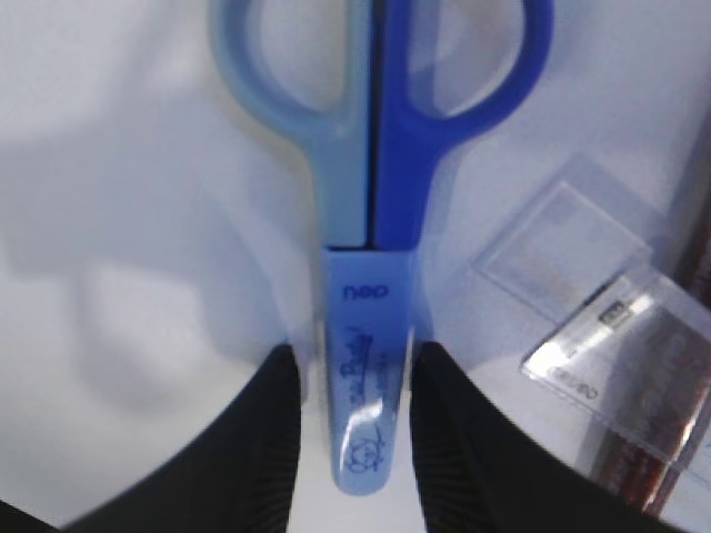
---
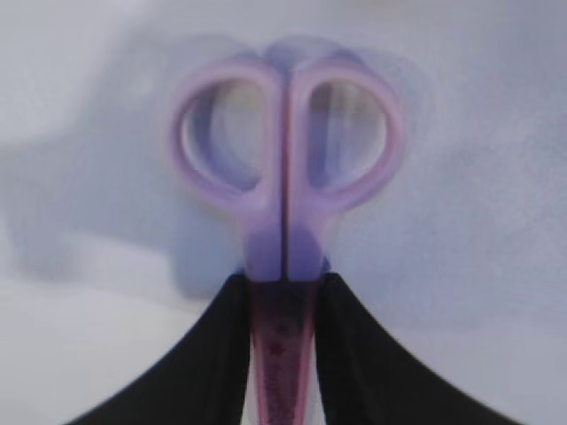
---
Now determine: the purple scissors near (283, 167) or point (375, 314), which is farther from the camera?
Point (375, 314).

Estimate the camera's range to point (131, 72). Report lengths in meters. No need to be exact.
Roughly 0.10 m.

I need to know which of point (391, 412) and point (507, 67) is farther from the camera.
Point (507, 67).

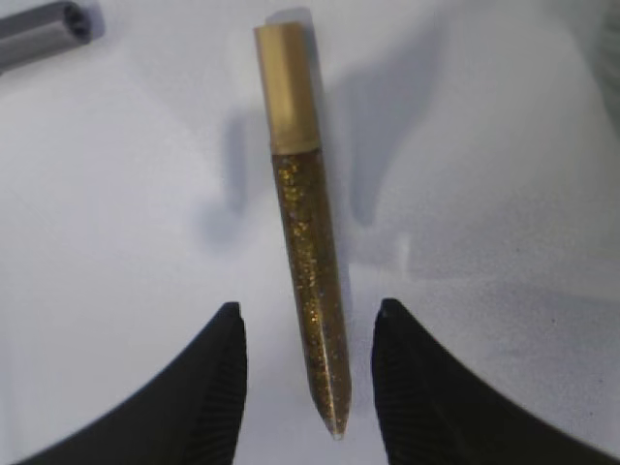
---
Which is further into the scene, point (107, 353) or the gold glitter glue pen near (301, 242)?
Point (107, 353).

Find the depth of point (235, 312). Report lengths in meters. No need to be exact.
Roughly 0.11 m.

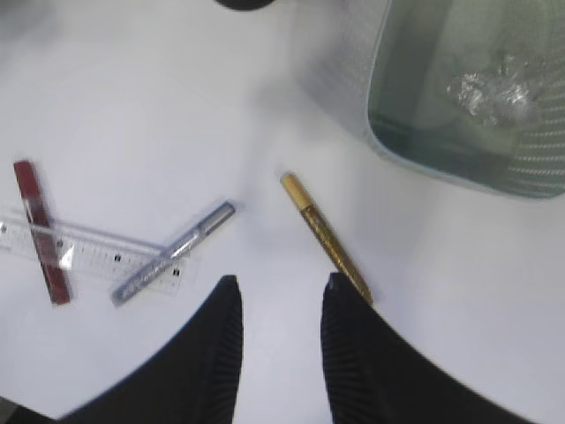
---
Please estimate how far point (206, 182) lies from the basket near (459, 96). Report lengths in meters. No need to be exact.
Roughly 0.22 m.

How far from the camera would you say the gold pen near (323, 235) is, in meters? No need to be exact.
Roughly 0.36 m.

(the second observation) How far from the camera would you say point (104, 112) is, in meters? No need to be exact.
Roughly 0.10 m.

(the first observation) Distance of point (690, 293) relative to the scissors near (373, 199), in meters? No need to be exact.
Roughly 0.06 m.

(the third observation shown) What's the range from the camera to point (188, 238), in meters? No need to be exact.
Roughly 0.15 m.

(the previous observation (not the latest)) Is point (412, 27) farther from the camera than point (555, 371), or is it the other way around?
Point (555, 371).

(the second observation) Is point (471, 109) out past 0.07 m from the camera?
Yes.

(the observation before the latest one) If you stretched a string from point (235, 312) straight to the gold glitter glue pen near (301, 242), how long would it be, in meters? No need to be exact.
Roughly 0.04 m.

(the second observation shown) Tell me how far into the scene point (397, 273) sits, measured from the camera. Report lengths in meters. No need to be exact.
Roughly 0.12 m.

